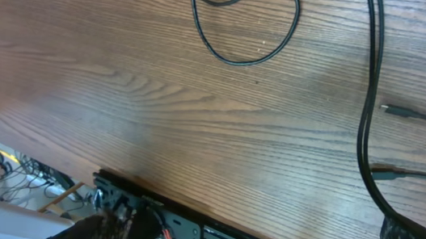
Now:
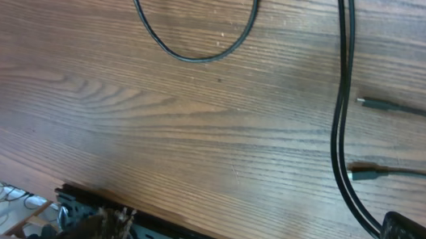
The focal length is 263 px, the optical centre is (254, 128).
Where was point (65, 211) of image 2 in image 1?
[100, 194]
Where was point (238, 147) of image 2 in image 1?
[268, 143]
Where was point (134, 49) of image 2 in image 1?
[182, 51]
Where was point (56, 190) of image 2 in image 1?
[93, 174]
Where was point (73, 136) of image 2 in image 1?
[116, 125]
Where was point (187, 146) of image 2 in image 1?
[221, 140]
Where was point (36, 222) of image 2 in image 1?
[56, 210]
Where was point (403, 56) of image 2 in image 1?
[425, 70]
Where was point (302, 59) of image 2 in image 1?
[334, 67]
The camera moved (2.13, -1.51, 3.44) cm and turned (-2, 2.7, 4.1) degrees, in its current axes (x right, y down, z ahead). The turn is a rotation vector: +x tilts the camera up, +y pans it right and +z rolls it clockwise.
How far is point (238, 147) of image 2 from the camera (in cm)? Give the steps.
Same point in image 1: (268, 143)
Lens distortion: small
Corrected for the turn = (268, 143) rotated by (2, -2.7, -4.1) degrees = (256, 133)
Disparity in x = 256 - 238 = 18 px
Pixels from centre = 256 - 254 = 2 px
Depth = (focal length * move right - pixels from centre * move ahead) / disparity = (263 * 2.13 - 2 * 3.44) / 18 = (560.19 - 6.88) / 18 = 553.31 / 18 = 30.7 cm
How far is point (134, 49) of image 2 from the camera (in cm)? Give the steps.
Same point in image 1: (182, 51)
Lens distortion: small
Corrected for the turn = (182, 51) rotated by (2, -2.7, -4.1) degrees = (162, 46)
Disparity in x = 162 - 134 = 28 px
Pixels from centre = 162 - 254 = -92 px
Depth = (focal length * move right - pixels from centre * move ahead) / disparity = (263 * 2.13 - (-92) * 3.44) / 28 = (560.19 - (-316.48)) / 28 = 876.67 / 28 = 31.3 cm
